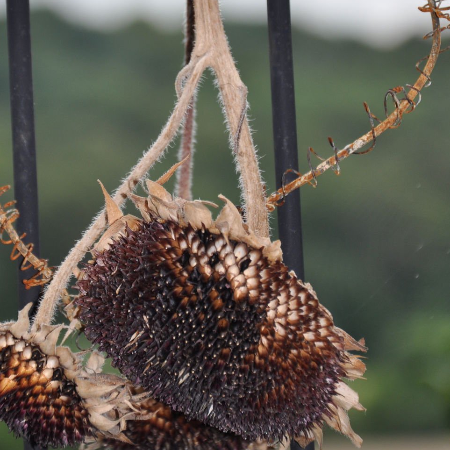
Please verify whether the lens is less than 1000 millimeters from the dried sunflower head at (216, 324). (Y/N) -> Y
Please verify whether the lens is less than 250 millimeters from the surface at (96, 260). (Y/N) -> N
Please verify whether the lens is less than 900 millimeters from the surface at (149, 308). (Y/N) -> Y
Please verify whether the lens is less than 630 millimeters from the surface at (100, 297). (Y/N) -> Y
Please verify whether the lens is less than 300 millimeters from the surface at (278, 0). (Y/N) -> N
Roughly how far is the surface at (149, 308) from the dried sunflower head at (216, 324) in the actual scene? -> approx. 2.7 centimeters
